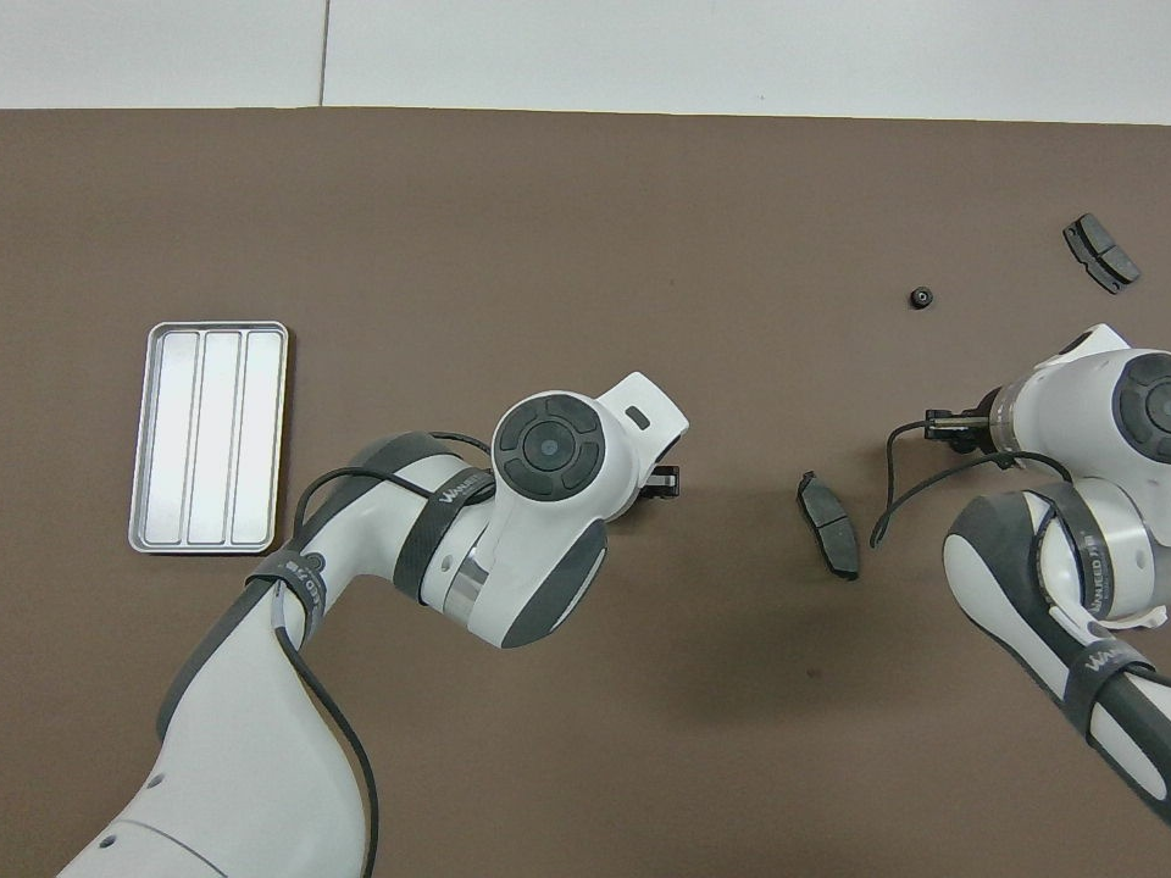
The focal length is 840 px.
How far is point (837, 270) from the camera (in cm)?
90.6
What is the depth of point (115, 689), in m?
0.828
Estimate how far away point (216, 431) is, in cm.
86.9
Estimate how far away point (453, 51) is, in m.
0.941
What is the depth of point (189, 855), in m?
0.360
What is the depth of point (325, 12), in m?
0.941
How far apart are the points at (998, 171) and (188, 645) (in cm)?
99.1
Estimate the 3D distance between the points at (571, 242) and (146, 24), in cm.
54.7
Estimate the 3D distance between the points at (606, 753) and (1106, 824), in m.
0.502
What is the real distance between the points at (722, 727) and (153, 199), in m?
0.838
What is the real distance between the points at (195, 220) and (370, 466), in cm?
53.5
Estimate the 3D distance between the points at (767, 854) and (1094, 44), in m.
0.955
